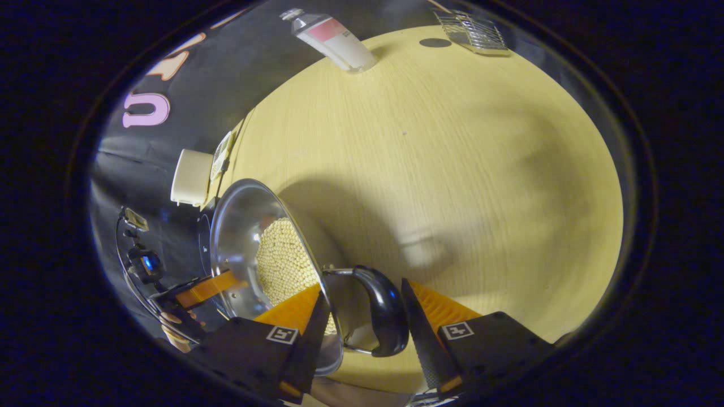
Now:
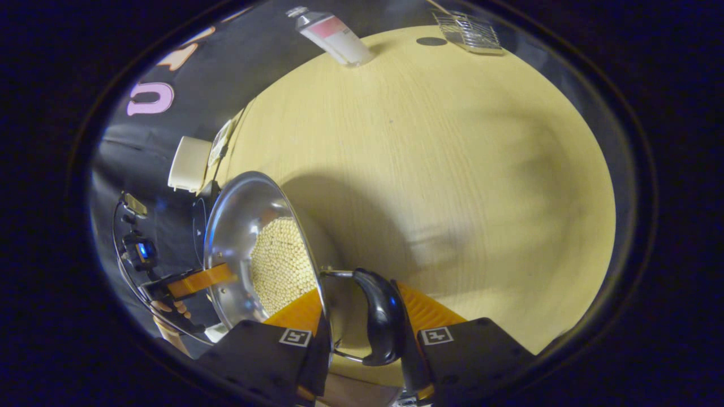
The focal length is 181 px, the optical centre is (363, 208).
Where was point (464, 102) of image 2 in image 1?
[474, 106]
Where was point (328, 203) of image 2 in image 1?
[339, 217]
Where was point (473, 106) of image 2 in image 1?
[483, 110]
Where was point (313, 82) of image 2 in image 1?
[313, 90]
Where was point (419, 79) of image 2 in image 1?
[425, 83]
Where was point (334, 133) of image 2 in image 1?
[340, 143]
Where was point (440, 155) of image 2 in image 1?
[455, 163]
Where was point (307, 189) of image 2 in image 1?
[316, 203]
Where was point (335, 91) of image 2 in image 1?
[337, 98]
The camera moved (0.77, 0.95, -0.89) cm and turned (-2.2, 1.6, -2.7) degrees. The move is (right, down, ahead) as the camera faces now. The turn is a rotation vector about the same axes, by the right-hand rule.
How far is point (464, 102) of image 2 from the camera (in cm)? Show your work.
In image 1: (474, 106)
Lens distortion: too large to triangulate
Estimated depth ~ 13.9 cm
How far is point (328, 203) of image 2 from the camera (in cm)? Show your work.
In image 1: (339, 217)
Lens distortion: small
Without the rotation = (339, 217) rotated by (2.2, -1.6, 2.7) degrees = (334, 209)
Parallax in x = 334 - 328 = 6 px, too small to triangulate
Estimated depth ~ 20.1 cm
